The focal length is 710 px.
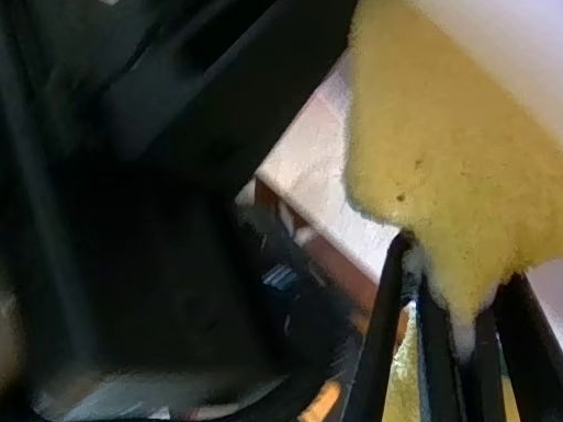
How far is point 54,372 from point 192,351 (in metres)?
0.023

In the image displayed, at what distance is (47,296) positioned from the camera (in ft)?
0.404

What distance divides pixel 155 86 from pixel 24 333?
1.92 inches

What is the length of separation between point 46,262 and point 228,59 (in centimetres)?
4.6

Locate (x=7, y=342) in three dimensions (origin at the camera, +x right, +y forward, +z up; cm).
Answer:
(-5.3, 14.6, -2.6)

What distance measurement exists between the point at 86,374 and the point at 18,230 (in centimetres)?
3.2

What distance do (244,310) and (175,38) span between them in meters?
0.052

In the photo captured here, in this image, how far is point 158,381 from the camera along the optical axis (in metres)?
0.124

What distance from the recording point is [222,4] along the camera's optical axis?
12.7 centimetres

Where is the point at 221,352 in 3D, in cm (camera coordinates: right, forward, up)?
(-1.1, 13.3, -2.6)

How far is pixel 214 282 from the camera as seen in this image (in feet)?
0.463

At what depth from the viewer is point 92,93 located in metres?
0.140

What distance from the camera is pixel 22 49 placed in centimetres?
14.7

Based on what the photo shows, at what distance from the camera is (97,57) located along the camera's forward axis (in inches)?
5.54

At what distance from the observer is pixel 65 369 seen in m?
0.117

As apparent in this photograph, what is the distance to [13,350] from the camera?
0.147 meters

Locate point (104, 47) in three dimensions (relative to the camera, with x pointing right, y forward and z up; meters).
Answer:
(-0.032, 0.140, 0.030)
